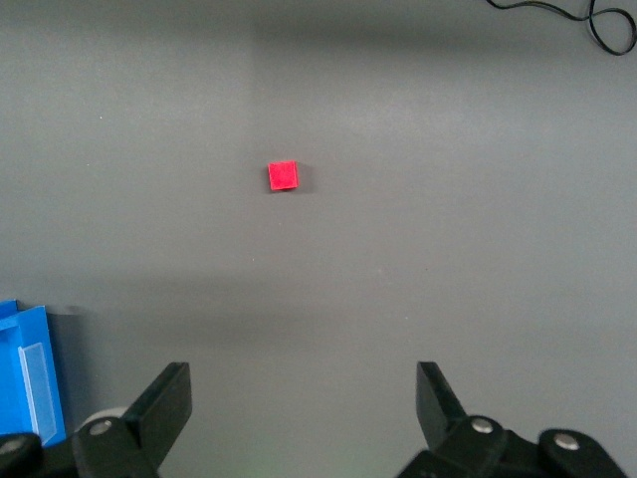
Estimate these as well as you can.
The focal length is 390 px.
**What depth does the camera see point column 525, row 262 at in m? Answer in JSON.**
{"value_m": 0.578}

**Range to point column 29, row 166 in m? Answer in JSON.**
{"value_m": 0.558}

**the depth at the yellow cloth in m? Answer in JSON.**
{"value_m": null}

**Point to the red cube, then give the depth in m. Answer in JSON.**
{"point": [284, 176], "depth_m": 0.545}

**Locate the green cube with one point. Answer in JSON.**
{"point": null}

